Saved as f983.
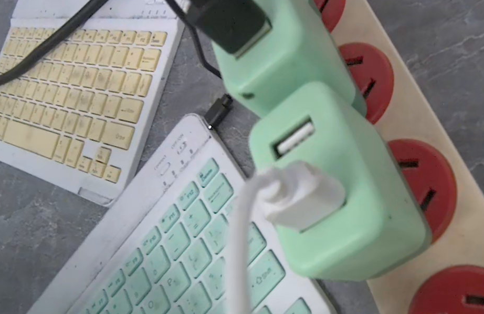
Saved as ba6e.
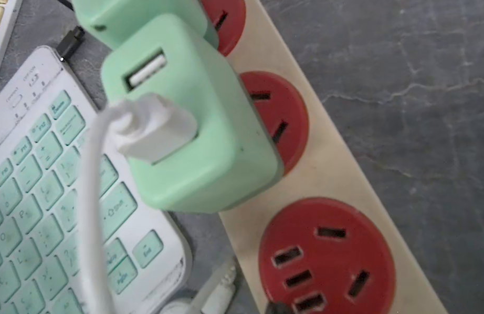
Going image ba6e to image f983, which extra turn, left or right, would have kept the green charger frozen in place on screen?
right
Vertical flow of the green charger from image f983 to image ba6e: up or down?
up
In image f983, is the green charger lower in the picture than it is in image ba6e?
yes
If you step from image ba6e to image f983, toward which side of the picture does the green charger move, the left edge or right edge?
right edge
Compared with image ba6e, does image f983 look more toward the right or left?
left
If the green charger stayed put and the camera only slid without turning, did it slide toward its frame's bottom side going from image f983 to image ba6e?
yes
